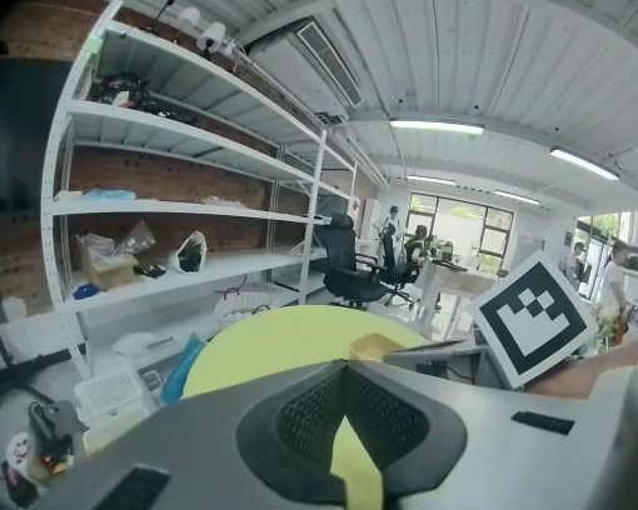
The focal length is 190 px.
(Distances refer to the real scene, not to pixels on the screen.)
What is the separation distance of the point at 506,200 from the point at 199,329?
25.642 feet

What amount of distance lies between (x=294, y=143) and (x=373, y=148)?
275.3 centimetres

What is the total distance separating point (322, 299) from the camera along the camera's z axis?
2.598 metres

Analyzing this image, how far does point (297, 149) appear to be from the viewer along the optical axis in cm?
230.7

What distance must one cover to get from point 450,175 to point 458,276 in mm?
4093

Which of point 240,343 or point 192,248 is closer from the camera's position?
point 240,343

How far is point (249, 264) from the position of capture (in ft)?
5.044

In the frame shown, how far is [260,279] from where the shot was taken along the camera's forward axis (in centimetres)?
241.9

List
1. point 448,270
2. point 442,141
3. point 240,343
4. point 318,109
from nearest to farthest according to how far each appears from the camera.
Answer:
1. point 240,343
2. point 448,270
3. point 318,109
4. point 442,141

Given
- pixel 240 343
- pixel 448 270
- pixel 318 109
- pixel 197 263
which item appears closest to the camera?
pixel 240 343

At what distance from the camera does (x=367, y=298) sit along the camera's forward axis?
5.324 feet

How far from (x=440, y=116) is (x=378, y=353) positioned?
319.5 cm

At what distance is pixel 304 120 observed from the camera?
2537 mm

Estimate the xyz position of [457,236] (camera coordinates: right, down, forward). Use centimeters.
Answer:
(445.1, -67.2, 517.7)

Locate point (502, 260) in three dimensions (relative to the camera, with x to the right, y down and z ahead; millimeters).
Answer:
(5925, 60, 4497)

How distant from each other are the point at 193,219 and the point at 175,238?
23.2 centimetres

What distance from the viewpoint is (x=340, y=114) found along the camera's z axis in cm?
237.1

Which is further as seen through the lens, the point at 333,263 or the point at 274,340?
the point at 333,263

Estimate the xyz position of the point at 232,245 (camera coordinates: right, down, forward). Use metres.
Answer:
(-0.965, -0.113, 2.033)

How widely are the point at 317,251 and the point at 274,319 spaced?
6.617 ft

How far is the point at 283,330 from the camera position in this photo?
473 millimetres

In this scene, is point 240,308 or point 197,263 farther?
point 240,308

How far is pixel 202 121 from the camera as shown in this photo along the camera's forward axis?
139.2 centimetres
